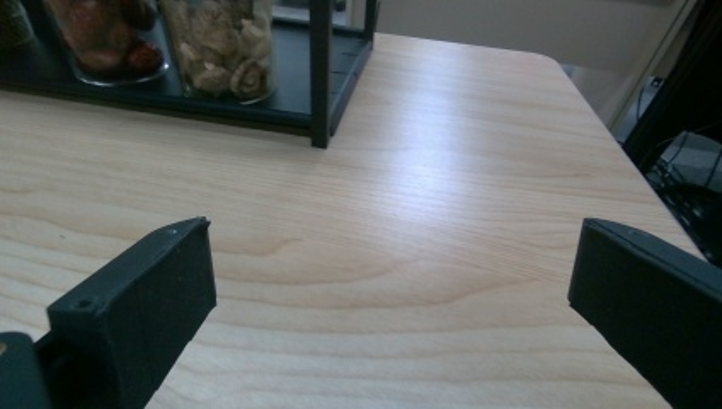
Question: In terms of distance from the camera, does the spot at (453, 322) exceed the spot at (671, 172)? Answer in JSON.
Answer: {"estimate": false}

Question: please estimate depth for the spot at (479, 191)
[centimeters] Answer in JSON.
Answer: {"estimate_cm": 20.9}

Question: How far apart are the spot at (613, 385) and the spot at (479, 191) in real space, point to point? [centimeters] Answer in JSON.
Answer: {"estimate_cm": 10.9}

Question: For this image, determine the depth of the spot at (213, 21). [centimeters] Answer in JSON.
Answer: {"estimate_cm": 21.1}

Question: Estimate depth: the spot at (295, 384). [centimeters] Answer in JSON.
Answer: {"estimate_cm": 12.2}

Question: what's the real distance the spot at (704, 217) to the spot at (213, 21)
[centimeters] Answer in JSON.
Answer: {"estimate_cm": 141.2}

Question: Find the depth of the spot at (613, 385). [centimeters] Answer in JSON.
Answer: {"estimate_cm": 13.0}

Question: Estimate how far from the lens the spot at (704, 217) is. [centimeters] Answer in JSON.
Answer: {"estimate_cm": 108.5}

